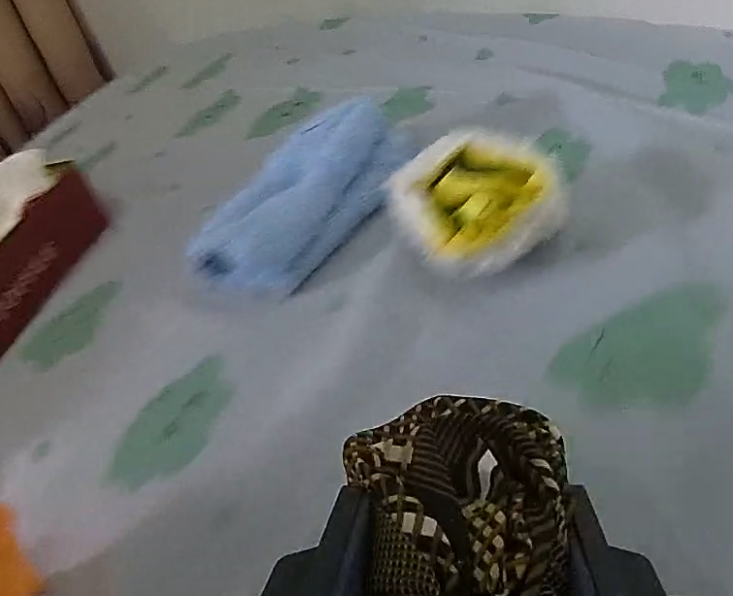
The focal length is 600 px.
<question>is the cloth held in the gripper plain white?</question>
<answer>no, it's a dark brown and tan patterned cloth.</answer>
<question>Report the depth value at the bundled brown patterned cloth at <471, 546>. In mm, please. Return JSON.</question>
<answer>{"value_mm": 97}</answer>
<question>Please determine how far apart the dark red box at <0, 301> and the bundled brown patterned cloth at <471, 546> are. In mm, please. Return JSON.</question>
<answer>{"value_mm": 322}</answer>
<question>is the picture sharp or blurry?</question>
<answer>a bit blurry, especially farther away</answer>
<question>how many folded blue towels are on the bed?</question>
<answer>there is one folded blue towel.</answer>
